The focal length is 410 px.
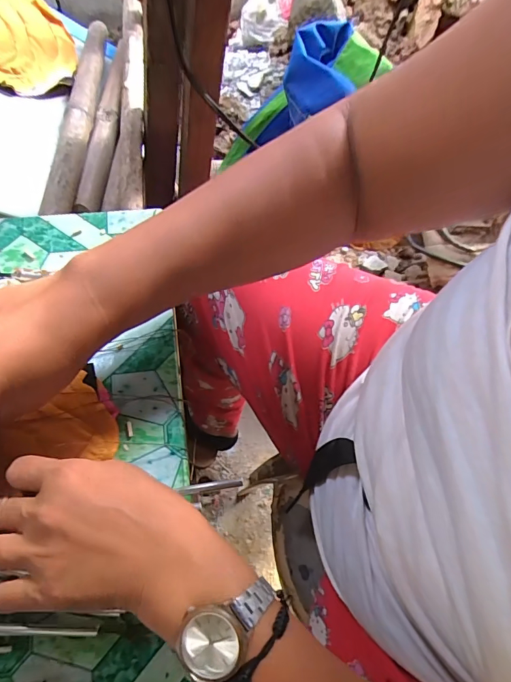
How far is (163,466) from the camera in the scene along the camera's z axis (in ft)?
0.954

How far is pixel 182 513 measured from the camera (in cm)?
22.0

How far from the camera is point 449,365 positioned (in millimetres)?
220

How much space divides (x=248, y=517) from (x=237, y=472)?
9.7 centimetres

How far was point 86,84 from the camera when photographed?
58.3cm

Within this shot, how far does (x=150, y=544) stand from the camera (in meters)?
0.200

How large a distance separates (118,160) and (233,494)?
2.136 ft

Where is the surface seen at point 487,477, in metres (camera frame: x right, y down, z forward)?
(0.102, 0.062, 0.188)

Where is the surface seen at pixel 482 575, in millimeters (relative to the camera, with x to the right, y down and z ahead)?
(103, 109, 188)

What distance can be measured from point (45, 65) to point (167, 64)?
20.2 centimetres

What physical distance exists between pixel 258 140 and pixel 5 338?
71.3 centimetres

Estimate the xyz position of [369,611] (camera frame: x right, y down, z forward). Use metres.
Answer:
(0.087, 0.209, 0.304)

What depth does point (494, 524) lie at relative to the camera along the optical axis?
18.2 centimetres

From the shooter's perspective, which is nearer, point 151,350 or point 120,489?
point 120,489

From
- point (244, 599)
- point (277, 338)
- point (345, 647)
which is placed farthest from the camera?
point (277, 338)

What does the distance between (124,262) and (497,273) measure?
0.661ft

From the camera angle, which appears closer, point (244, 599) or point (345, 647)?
point (244, 599)

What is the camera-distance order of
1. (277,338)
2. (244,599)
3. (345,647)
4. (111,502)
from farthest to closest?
(277,338)
(345,647)
(111,502)
(244,599)

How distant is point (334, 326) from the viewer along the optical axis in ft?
1.403

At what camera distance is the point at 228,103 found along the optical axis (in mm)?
1181

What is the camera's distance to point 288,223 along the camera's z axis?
0.286 m

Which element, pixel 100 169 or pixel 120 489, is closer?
pixel 120 489

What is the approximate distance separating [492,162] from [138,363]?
25.8cm
